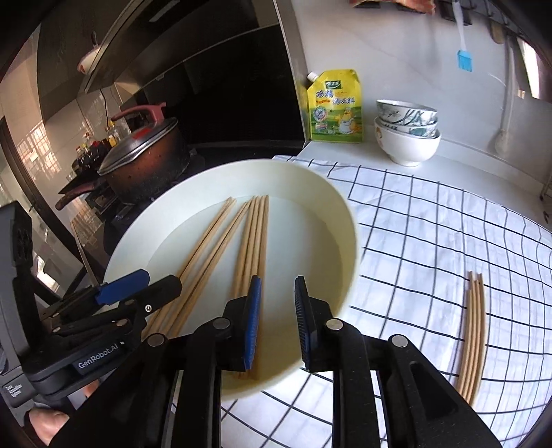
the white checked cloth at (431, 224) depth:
0.24 m
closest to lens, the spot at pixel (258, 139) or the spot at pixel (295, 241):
the spot at pixel (295, 241)
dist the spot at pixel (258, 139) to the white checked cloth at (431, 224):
0.44 m
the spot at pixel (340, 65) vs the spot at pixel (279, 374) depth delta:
0.23 m
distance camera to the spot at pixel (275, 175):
0.28 m
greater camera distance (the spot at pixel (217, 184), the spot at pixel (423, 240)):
the spot at pixel (217, 184)
